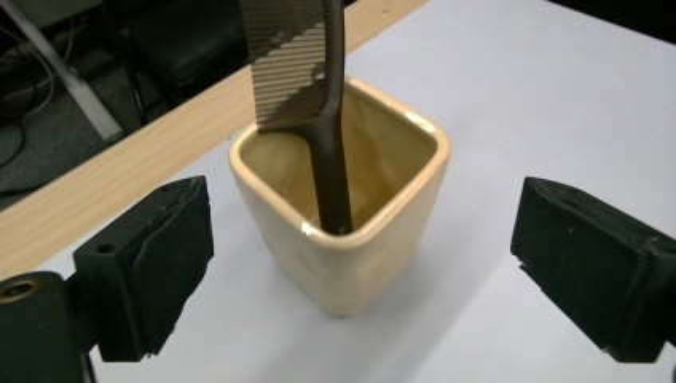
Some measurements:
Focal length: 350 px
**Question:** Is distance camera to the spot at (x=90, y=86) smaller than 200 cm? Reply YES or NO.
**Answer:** YES

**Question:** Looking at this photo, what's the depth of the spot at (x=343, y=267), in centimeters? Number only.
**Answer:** 14.5

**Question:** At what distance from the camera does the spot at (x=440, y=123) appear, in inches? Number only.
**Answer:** 12.5

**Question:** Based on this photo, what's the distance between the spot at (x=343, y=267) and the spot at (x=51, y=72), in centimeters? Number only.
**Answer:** 179.8

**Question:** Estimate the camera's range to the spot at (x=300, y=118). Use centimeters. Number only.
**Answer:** 16.7

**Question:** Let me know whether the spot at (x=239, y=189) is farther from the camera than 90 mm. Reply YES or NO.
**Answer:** YES

